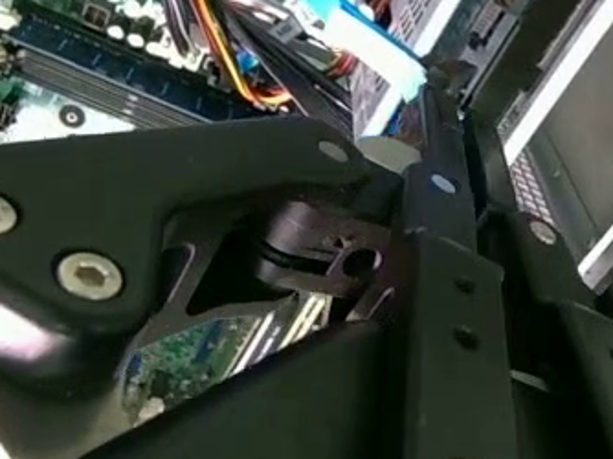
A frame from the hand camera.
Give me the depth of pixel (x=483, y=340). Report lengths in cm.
roughly 8.4 centimetres
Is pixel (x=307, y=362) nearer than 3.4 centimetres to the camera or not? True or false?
false
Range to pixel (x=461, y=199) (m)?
roughly 0.122 metres
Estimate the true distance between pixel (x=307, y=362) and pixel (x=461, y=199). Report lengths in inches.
roughly 2.0 inches
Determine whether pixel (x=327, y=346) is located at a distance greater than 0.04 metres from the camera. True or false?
true
